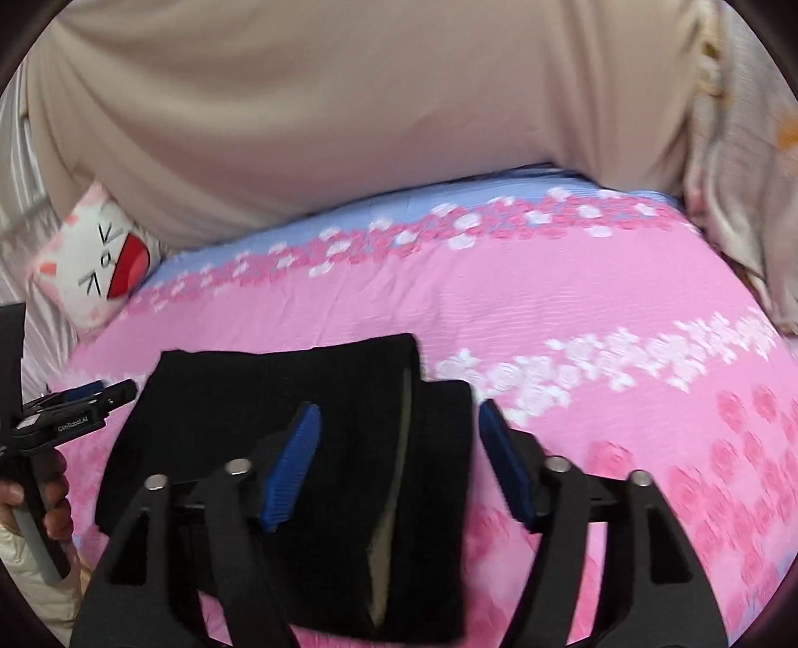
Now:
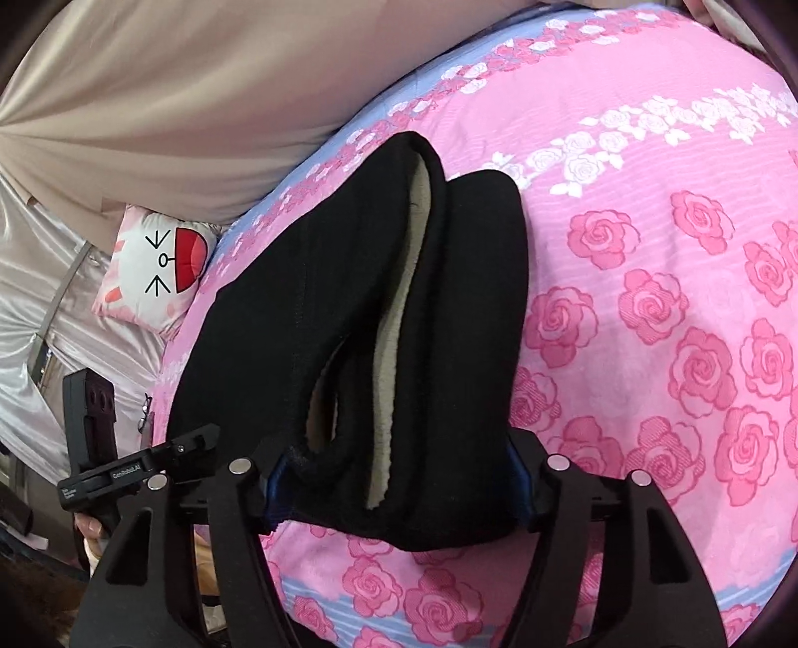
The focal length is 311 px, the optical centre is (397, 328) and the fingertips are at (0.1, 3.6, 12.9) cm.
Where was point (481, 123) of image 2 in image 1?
[459, 300]
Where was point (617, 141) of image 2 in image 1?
[572, 378]
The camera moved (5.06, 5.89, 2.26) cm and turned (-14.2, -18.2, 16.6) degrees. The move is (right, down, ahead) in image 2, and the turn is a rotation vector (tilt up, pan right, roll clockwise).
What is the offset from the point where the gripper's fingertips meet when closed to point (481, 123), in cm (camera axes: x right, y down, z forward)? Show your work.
In image 1: (459, 300)
Lens distortion: too large to triangulate
Estimated depth ≈ 22.5 cm
Right of the camera ≈ 7.5 cm
Down from the camera ≈ -18.2 cm
Offset = (right, down, depth) - fingertips = (7.5, -18.2, 22.5) - (0.1, 3.6, 12.9) = (7.4, -21.8, 9.6) cm
Between the fingers? no
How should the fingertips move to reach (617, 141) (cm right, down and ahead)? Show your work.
In image 1: (572, 378)
Lens distortion: too large to triangulate
Estimated depth ≈ 12.7 cm
Right of the camera ≈ 13.5 cm
Down from the camera ≈ -11.4 cm
Offset = (right, down, depth) - fingertips = (13.5, -11.4, 12.7) - (0.1, 3.6, 12.9) = (13.4, -15.0, -0.2) cm
Between the fingers? no
